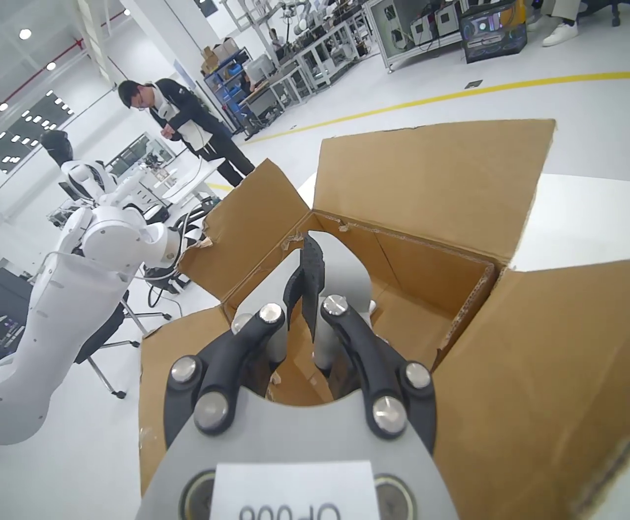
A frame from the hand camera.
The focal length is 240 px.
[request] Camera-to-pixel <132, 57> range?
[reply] 5.01 metres
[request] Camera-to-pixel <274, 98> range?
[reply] 4.72 metres
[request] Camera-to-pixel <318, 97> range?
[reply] 4.14 metres
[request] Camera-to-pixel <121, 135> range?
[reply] 5.39 metres
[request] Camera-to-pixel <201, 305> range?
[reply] 1.91 metres
